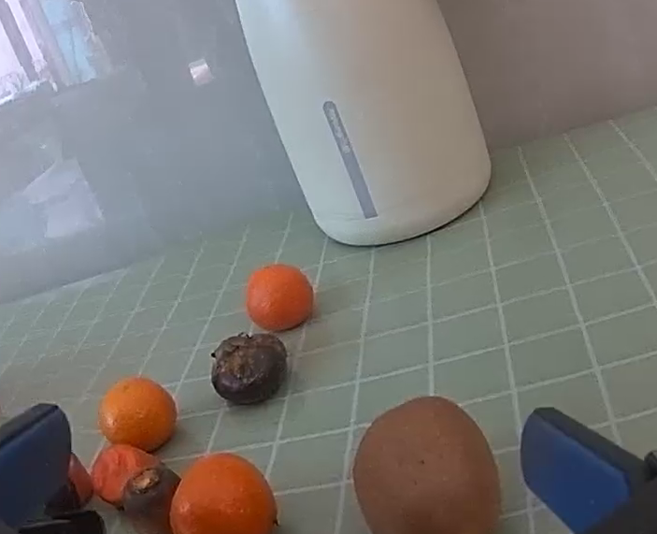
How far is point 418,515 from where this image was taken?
0.198 m

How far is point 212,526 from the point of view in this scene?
0.234m

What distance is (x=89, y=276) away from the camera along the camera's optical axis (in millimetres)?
642

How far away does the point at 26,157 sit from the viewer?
1.945 ft

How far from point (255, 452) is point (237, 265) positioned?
21.3 cm

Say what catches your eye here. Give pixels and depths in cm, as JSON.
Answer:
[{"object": "kiwi", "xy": [426, 483], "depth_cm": 20.1}]

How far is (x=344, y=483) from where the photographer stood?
272 mm

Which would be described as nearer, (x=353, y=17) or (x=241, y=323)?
(x=353, y=17)

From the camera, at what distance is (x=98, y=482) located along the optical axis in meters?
0.299

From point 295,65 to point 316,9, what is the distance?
3.7cm

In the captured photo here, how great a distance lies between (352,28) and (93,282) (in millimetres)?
322

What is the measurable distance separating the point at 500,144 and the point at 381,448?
36.2 centimetres

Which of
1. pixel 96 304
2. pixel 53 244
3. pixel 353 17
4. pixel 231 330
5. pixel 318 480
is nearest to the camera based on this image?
pixel 318 480

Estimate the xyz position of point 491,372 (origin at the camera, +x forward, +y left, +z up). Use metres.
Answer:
(0.298, -0.071, -0.046)

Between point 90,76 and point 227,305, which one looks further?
point 90,76

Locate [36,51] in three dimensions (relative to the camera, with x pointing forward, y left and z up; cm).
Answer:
(54.4, 25.1, 18.5)

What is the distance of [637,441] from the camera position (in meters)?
0.229

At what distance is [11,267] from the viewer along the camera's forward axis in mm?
652
